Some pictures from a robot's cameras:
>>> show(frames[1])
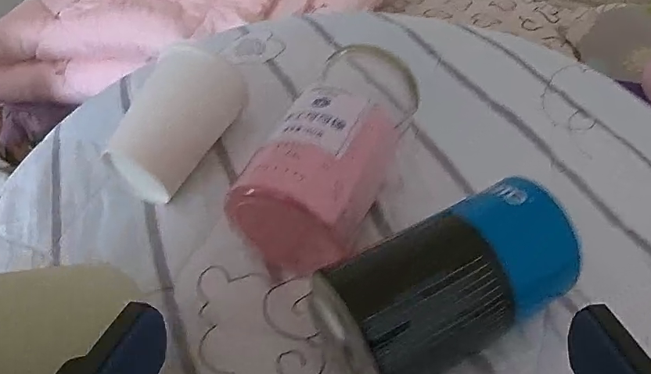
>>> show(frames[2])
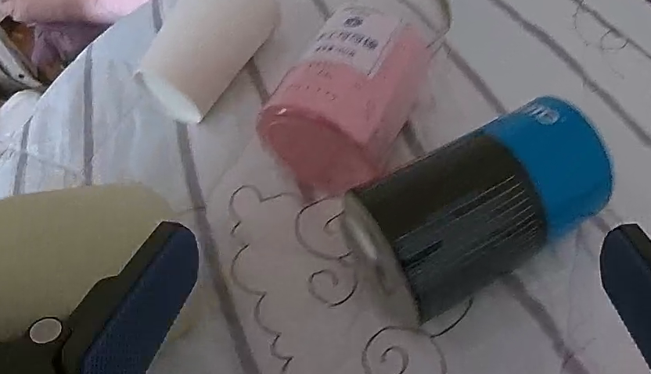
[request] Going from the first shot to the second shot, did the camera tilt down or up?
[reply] down
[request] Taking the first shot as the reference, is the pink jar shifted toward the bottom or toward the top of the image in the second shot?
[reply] toward the top
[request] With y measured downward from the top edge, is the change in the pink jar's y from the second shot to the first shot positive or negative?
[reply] positive
